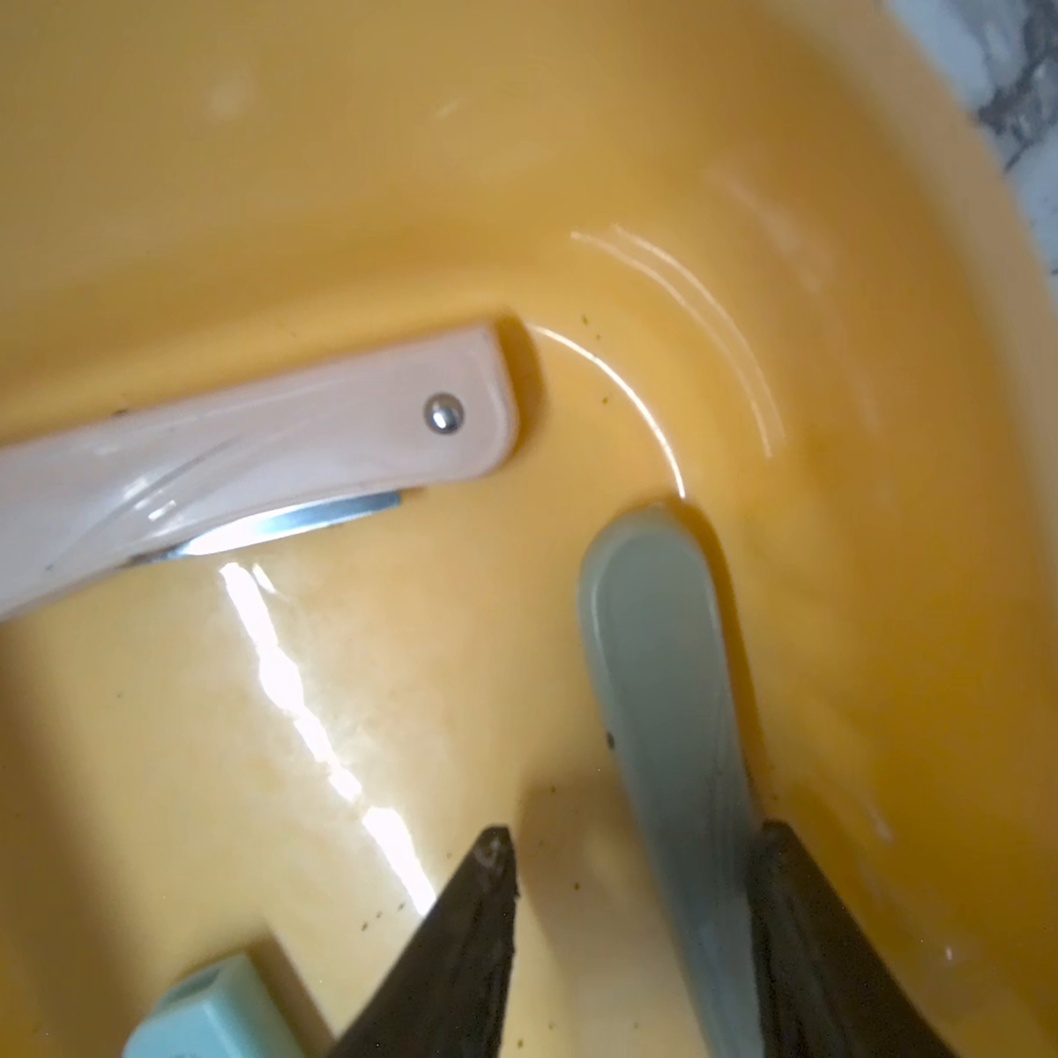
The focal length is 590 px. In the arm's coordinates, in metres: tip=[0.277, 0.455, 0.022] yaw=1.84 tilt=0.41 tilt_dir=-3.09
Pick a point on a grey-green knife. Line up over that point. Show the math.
Grey-green knife: at (659, 678)
Where the gripper would land: (613, 824)
Offset right in the image: about 0.006 m
Offset up in the image: about 0.027 m
Image right, in the arm's axes = (cos(yaw), sin(yaw)) = (cos(1.84), sin(1.84)) = (-0.266, 0.964)
Image up, in the arm's axes = (-sin(yaw), cos(yaw)) = (-0.964, -0.266)
Move = offset right * image right + offset up * image up = 0.006 * (-0.266, 0.964) + 0.027 * (-0.964, -0.266) = (-0.028, -0.001) m
Target = tip + move = (0.277, 0.455) + (-0.028, -0.001) = (0.249, 0.454) m
Length of the move = sqrt((-0.028)^2 + (-0.001)^2) = 0.028 m
Lined up before the move (within 0.02 m)? 0.028 >= 0.02, so no
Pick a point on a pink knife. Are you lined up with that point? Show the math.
Pink knife: at (178, 477)
Where the gripper would land: (613, 824)
Offset right in the image: about -0.067 m
Offset up in the image: about 0.057 m
Image right, in the arm's axes = (cos(yaw), sin(yaw)) = (cos(1.84), sin(1.84)) = (-0.266, 0.964)
Image up, in the arm's axes = (-sin(yaw), cos(yaw)) = (-0.964, -0.266)
Move = offset right * image right + offset up * image up = -0.067 * (-0.266, 0.964) + 0.057 * (-0.964, -0.266) = (-0.037, -0.080) m
Target = tip + move = (0.277, 0.455) + (-0.037, -0.080) = (0.240, 0.375) m
Length of the move = sqrt((-0.037)^2 + (-0.080)^2) = 0.088 m
Lined up (within 0.02 m)? 0.088 >= 0.02, so no
